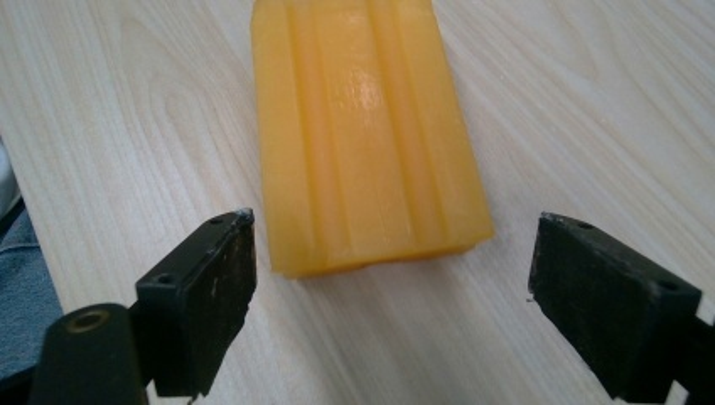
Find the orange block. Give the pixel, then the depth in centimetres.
(366, 135), 12.7 cm

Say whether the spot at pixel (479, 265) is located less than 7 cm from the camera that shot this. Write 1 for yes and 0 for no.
0

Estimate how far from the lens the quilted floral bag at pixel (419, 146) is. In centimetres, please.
can't see any quilted floral bag

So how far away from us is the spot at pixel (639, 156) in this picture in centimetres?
15.0

